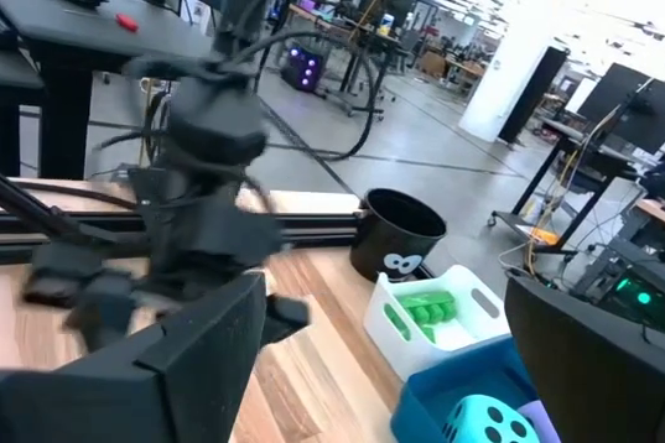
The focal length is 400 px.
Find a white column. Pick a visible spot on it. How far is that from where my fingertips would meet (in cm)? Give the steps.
Where the fingertips would meet: pixel (388, 290), depth ~ 10.9 cm
White column: pixel (535, 17), depth ~ 508.0 cm
Forward = object depth - fingertip depth = 508.0 - 10.9 = 497.1 cm
Right of the fingertips ~ 236.2 cm
Down from the fingertips ~ -261.3 cm
Total distance = sqrt(forward**2 + right**2 + down**2) = sqrt(497.1**2 + 236.2**2 + (-261.3)**2) = 609.2 cm
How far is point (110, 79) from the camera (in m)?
3.244
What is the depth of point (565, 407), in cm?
8.2
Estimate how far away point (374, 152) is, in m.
4.156
